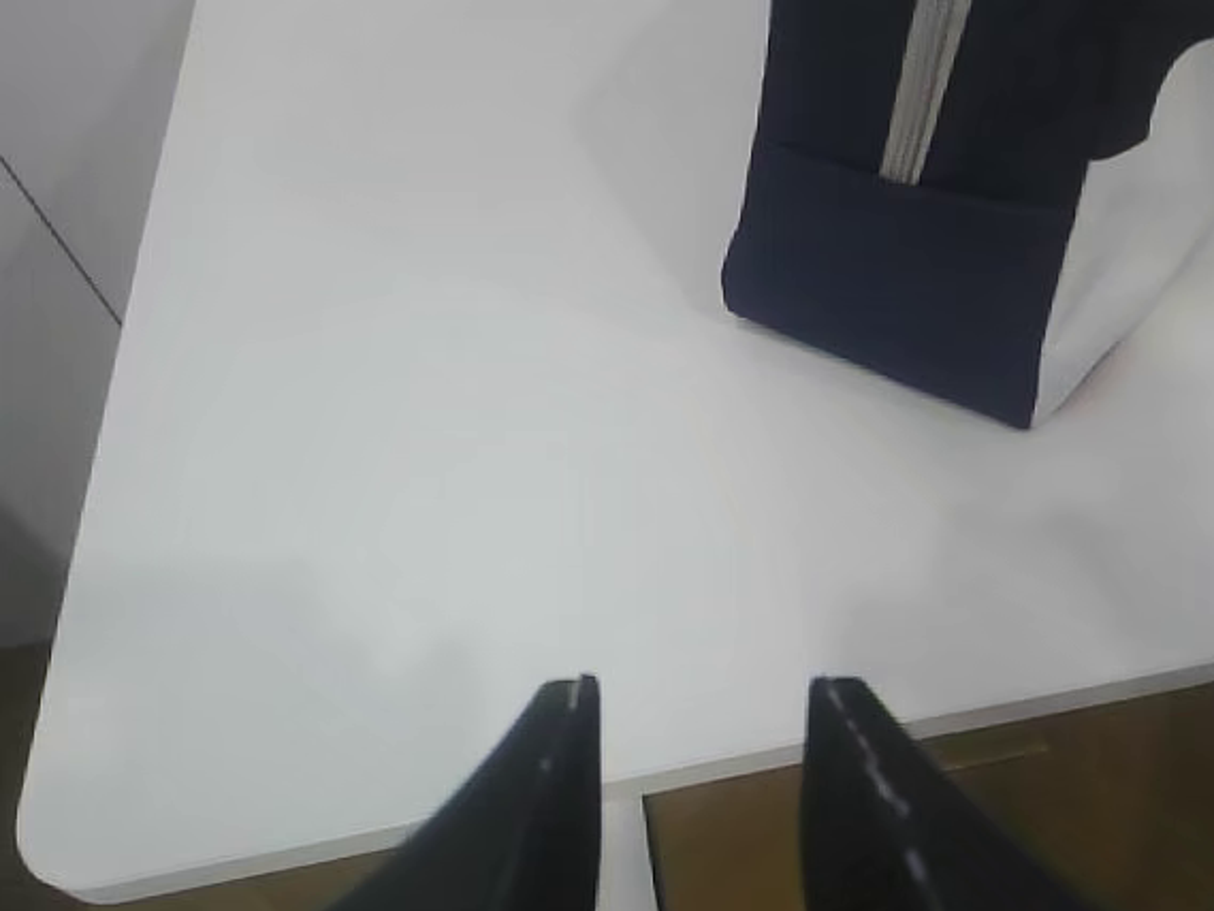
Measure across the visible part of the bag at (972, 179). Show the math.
Real size ≈ 16.2 cm
Endpoints: (756, 139), (1213, 224)
Apparent size = √((1213 - 756)² + (224 - 139)²) = 465 px
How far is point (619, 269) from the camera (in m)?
0.463
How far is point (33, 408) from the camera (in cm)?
89.1
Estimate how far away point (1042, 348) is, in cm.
35.6
